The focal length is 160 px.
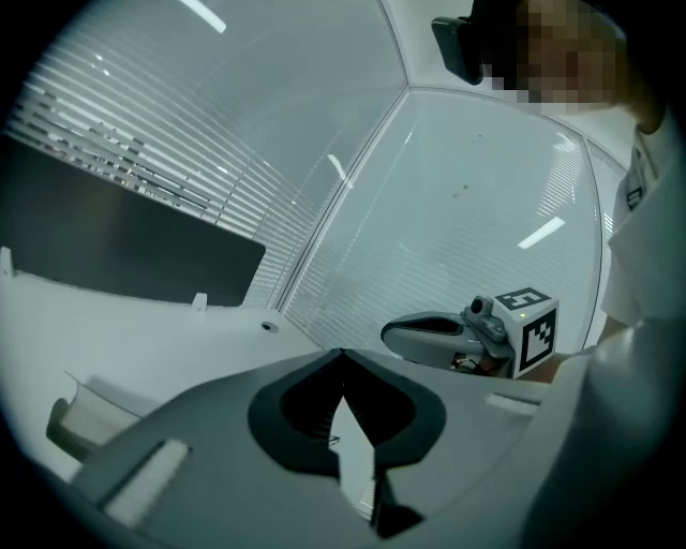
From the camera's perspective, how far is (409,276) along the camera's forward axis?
1.812 ft

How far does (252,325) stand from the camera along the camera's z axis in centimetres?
51.6

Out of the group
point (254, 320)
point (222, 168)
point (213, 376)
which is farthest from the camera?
point (254, 320)

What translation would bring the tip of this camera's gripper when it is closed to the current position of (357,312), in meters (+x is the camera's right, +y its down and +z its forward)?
(0.047, 0.102, 0.496)

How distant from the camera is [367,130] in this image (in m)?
0.641

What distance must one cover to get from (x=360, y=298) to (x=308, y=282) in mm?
248

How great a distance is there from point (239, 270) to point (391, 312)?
1.769ft

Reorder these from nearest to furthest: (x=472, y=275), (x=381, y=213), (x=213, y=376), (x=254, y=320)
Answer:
1. (x=213, y=376)
2. (x=472, y=275)
3. (x=254, y=320)
4. (x=381, y=213)

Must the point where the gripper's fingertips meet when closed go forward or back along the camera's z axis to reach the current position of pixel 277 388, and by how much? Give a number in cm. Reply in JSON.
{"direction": "back", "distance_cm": 5.3}

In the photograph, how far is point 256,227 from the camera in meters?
0.483

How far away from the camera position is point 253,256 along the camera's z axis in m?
0.500

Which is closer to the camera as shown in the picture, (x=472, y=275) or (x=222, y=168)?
(x=222, y=168)

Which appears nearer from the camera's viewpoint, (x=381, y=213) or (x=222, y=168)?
(x=222, y=168)

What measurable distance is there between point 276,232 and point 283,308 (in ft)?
1.105

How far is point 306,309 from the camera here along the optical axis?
68.6 cm

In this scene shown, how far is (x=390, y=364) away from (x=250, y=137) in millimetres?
567

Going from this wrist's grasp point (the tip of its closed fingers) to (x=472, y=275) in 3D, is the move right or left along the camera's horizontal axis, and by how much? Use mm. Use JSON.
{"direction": "right", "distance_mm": 426}

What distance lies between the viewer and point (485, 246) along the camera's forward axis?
0.453m

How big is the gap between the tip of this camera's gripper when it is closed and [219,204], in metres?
0.488

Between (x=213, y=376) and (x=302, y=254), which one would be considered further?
(x=302, y=254)

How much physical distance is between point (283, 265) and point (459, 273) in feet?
2.150

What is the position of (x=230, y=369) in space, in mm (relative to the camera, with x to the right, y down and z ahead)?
(-281, 245, 322)

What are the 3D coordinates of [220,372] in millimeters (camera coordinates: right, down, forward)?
(-292, 240, 293)

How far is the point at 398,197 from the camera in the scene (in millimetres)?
622

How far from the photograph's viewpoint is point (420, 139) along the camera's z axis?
62.4 cm

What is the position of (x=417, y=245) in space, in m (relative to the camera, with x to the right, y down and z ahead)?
(0.273, -0.099, 0.559)

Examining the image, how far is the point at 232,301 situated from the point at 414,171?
892mm
